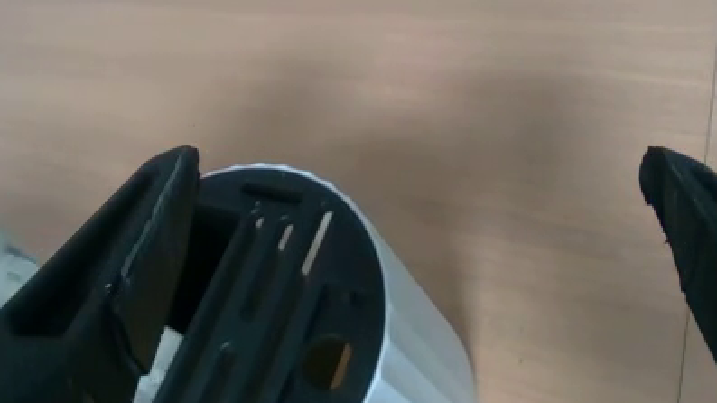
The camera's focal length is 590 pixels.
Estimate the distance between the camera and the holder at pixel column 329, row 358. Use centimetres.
22.5 centimetres
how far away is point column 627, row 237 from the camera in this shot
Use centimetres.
41.0 centimetres
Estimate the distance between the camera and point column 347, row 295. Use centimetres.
23.0 centimetres
